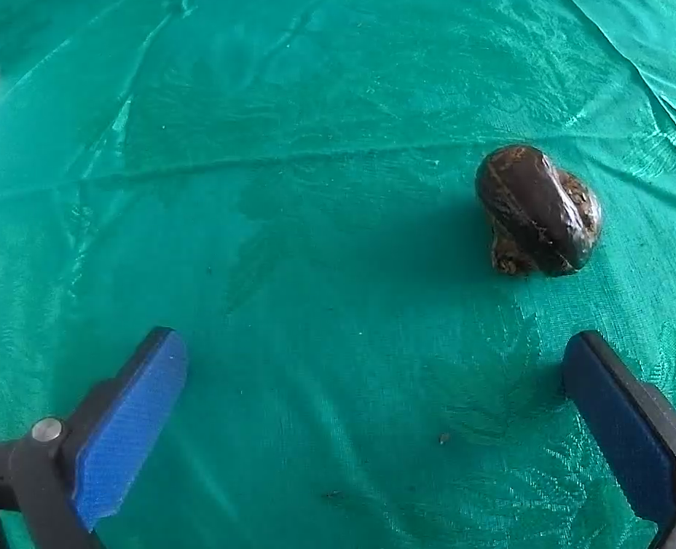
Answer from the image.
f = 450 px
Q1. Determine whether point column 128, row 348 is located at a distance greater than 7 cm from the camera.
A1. yes

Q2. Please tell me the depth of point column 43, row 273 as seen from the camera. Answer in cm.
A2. 13.3 cm

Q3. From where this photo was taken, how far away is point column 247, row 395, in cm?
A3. 11.3 cm

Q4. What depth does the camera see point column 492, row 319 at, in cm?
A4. 11.7 cm

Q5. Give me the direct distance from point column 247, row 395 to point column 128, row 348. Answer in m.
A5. 0.039 m

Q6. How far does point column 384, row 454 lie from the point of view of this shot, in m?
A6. 0.104 m

